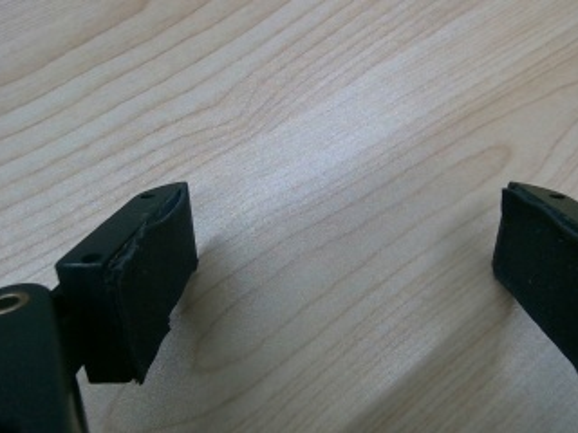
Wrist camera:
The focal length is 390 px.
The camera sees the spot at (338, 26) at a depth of 137 mm.
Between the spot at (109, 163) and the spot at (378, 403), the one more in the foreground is the spot at (378, 403).
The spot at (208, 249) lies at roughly 105 mm from the camera.
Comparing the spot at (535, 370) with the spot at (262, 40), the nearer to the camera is the spot at (535, 370).
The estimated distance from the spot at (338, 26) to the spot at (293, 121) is 44 mm.
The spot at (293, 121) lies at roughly 121 mm from the camera.
